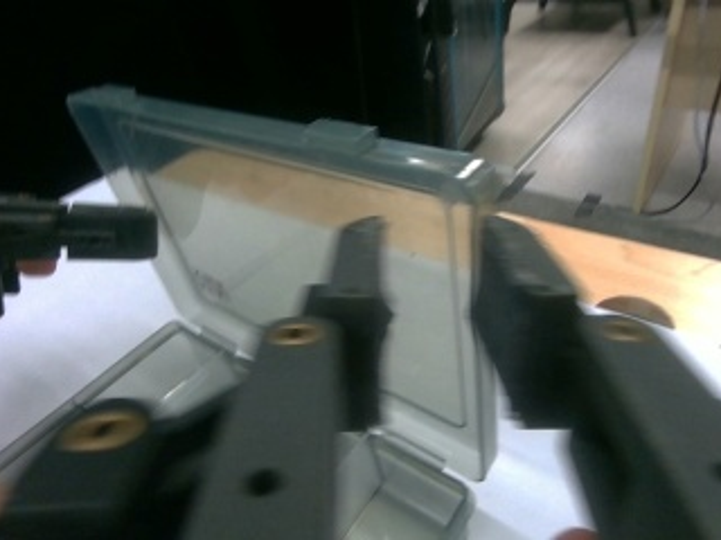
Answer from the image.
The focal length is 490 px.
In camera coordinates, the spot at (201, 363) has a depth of 29.9 cm.
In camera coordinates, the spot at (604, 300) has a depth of 32.3 cm.
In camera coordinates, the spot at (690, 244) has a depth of 132.4 cm.
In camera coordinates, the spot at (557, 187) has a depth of 167.0 cm.
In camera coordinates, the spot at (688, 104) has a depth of 120.0 cm.
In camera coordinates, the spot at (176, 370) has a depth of 29.7 cm.
